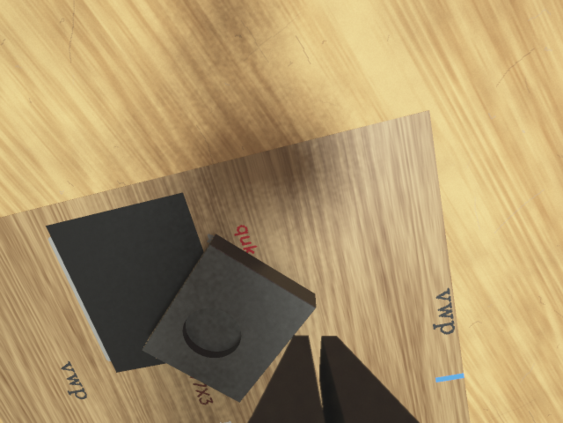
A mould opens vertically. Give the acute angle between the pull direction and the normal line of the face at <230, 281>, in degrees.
0 degrees

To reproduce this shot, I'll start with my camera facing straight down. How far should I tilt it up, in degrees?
20 degrees

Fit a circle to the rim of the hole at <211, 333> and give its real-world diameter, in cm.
5 centimeters

